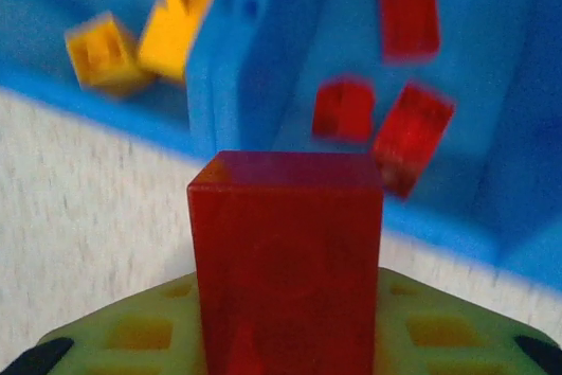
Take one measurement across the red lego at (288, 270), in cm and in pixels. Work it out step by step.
True size ≈ 2.8 cm
Endpoints: (197, 270), (376, 270)
Apparent size = 376 - 197 = 179 px
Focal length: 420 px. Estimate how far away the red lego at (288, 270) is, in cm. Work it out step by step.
Depth = focal length * true size / apparent size = 420 * 2.8 / 179 = 6.6 cm
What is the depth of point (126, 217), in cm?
27.0
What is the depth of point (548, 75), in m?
0.207
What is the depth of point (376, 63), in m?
0.263
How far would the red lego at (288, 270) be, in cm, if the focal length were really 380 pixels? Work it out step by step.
Depth = focal length * true size / apparent size = 380 * 2.8 / 179 = 5.9 cm
